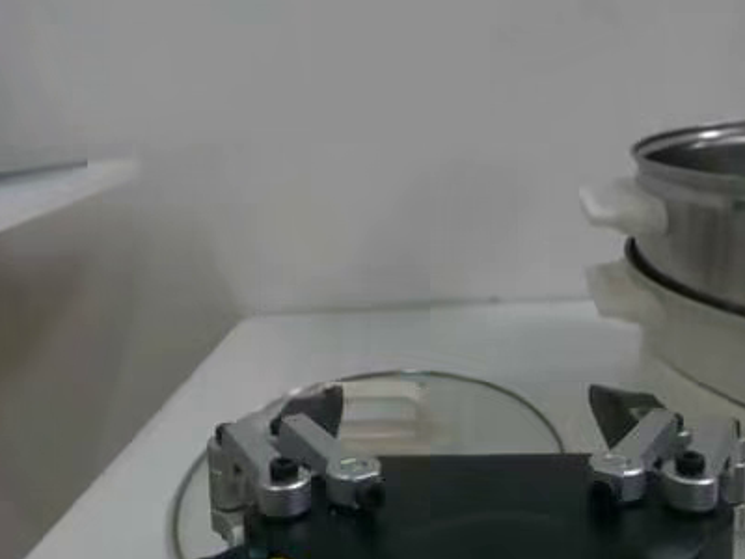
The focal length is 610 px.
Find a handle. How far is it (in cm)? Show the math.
Pixel: (623, 207)
Endpoints: (583, 206), (663, 206)
Size in the image = 663 - 583 = 80 px
Physical size ≈ 4.8 cm
Distance from the camera = focal length × physical size / size in the image = 610 × 4.8 / 80 = 36.6 cm
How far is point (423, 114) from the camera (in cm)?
68.1
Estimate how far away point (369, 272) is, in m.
0.739
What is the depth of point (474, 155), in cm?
69.2
